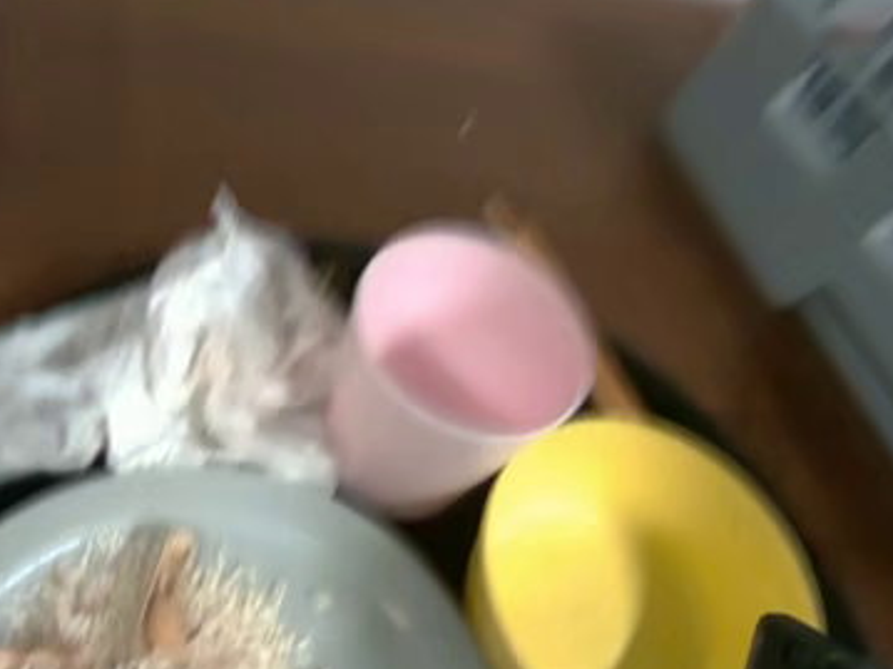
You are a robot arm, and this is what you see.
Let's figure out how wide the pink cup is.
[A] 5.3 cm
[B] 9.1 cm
[B] 9.1 cm

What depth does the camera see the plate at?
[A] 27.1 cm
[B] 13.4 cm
[A] 27.1 cm

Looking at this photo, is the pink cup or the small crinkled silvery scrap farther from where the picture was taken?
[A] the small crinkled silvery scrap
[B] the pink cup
[B] the pink cup

